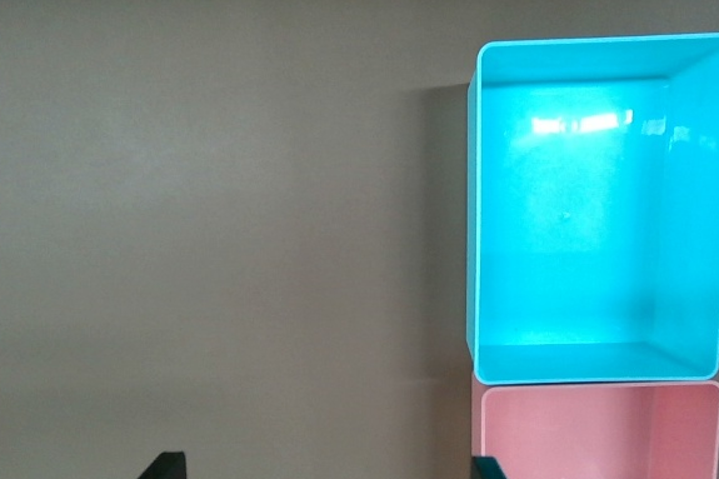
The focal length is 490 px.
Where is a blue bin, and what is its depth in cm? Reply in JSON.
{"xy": [607, 138], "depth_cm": 53.4}
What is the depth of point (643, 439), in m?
0.589
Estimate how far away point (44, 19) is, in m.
0.528
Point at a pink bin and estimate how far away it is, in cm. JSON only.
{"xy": [613, 457], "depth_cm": 59.4}
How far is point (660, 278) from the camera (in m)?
0.553
